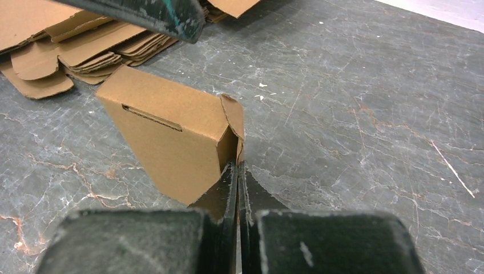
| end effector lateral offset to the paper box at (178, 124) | 0.030 m to the left |
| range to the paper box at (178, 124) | 0.125 m |
